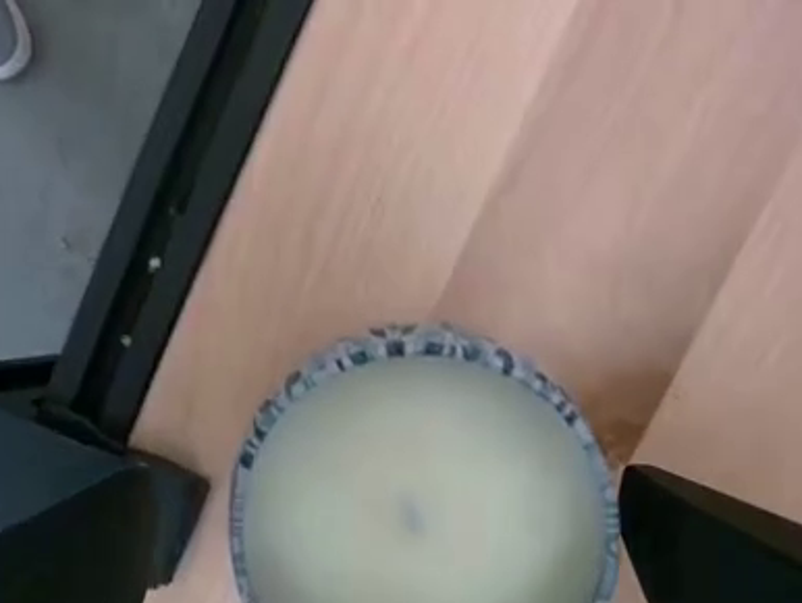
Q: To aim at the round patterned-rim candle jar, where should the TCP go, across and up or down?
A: right by 0.2 in and down by 0.1 in
